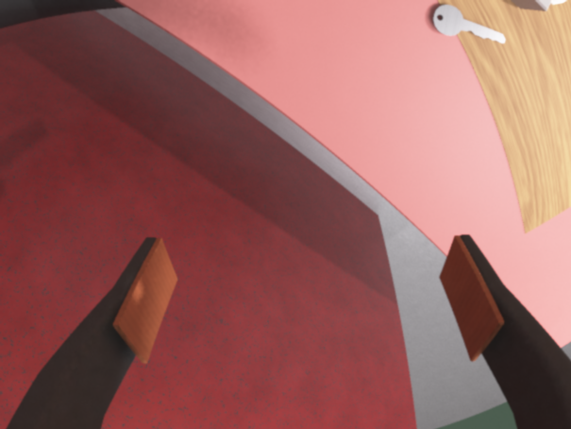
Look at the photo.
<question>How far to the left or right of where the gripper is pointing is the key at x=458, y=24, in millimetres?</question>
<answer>Right 93 mm</answer>
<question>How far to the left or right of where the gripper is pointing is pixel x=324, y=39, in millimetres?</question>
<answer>Right 10 mm</answer>
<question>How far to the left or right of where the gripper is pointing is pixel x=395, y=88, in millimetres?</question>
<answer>Right 57 mm</answer>
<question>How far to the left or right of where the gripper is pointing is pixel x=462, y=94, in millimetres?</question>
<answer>Right 105 mm</answer>
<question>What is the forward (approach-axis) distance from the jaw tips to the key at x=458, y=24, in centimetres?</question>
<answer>About 12.2 cm</answer>
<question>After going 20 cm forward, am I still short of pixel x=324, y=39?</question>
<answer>No</answer>
